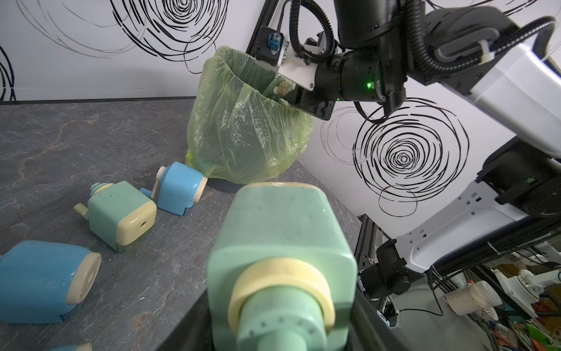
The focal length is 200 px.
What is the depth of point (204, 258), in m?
0.35
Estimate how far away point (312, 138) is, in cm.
78.0
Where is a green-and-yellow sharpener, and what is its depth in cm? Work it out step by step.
Position in the image: (281, 263)
Edges: (207, 266), (356, 266)
Apparent size = 356 − 207 = 149 px
Real size ≈ 5.3 cm
Distance = focal length × real size / apparent size = 200 × 5.3 / 149 = 7.1 cm
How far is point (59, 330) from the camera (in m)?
0.22
